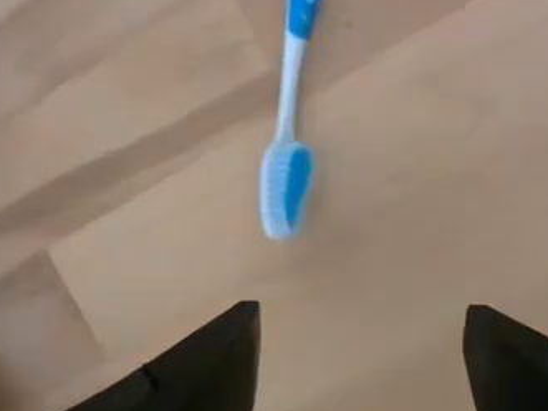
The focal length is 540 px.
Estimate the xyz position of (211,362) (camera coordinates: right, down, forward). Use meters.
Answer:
(-0.009, 0.022, 0.076)

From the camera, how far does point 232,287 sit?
188 millimetres

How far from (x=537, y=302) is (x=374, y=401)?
0.06 metres

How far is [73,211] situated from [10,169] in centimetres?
2.8

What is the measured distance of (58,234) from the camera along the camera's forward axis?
20.0 cm

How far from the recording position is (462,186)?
171mm

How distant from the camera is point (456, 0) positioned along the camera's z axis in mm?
167

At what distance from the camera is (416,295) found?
0.18 m

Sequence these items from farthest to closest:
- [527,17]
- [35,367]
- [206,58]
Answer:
[35,367] → [206,58] → [527,17]

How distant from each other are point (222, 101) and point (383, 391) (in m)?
0.11

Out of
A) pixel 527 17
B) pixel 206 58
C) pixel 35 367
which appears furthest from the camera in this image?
pixel 35 367

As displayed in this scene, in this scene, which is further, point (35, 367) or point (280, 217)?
point (35, 367)

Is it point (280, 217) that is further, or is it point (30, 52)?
point (30, 52)

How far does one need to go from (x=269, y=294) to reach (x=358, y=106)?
70 millimetres

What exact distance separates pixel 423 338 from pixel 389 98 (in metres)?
0.08

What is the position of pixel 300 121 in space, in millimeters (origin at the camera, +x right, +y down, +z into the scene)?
(9, -28, 179)

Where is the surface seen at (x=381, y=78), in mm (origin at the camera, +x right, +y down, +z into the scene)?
(35, -41, 173)

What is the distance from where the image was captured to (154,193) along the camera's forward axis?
0.627 ft

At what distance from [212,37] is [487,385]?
0.14 meters

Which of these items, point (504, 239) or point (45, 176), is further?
point (45, 176)

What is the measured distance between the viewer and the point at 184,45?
185 millimetres

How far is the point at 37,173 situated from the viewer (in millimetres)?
199

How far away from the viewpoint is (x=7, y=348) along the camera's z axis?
20.7cm
